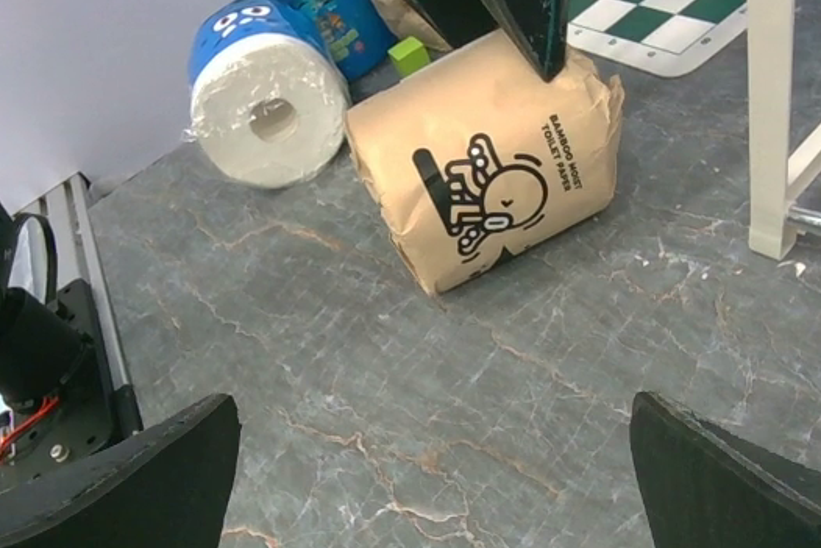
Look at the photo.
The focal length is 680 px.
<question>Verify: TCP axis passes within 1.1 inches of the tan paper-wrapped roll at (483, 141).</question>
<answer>no</answer>
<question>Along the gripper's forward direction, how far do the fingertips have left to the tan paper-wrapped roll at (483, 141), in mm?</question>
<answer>193 millimetres</answer>
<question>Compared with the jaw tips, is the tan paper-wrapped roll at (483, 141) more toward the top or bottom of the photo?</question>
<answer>top</answer>
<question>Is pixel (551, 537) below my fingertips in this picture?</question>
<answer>yes</answer>
